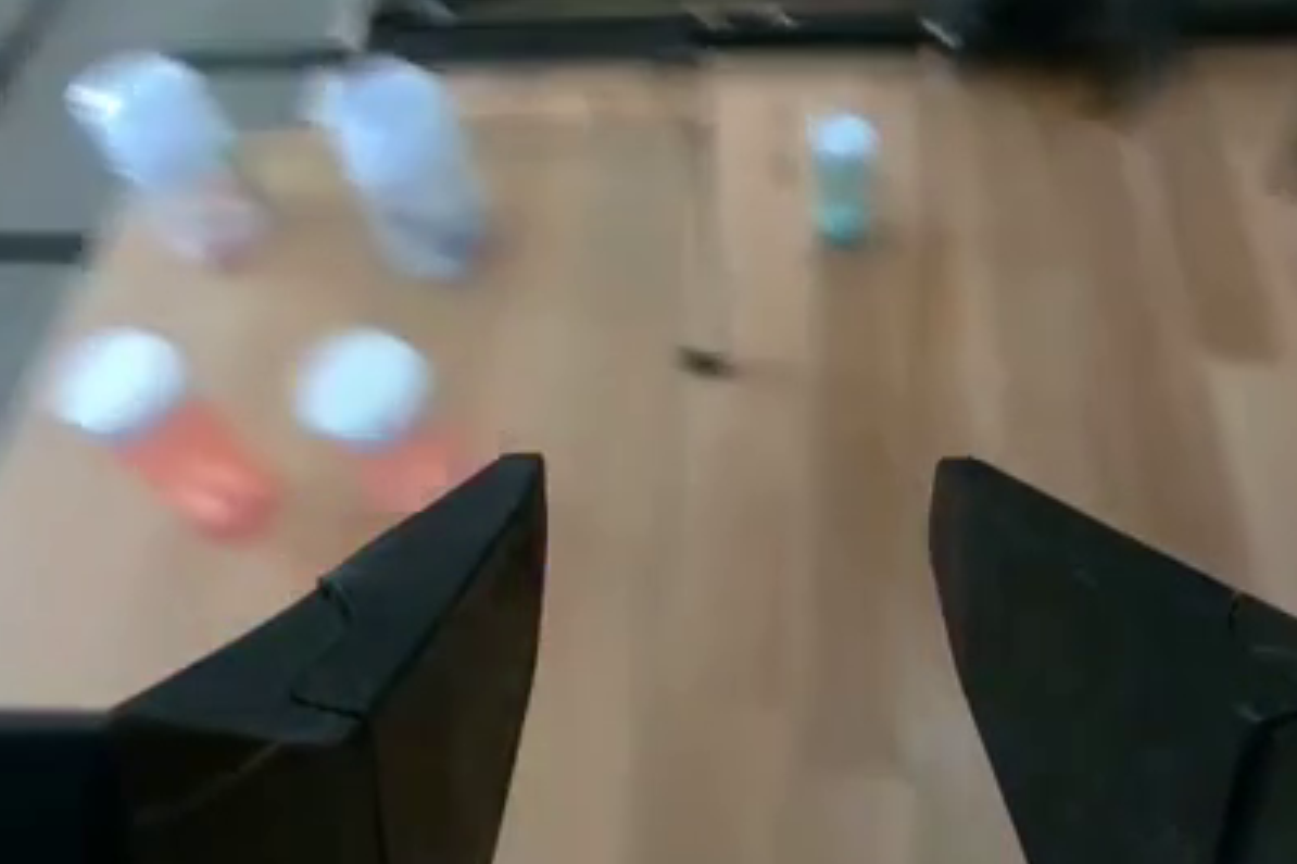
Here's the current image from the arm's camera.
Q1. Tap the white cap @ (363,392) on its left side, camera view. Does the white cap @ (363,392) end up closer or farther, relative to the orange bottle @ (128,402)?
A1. farther

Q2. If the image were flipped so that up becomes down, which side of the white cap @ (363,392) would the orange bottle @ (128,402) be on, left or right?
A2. left

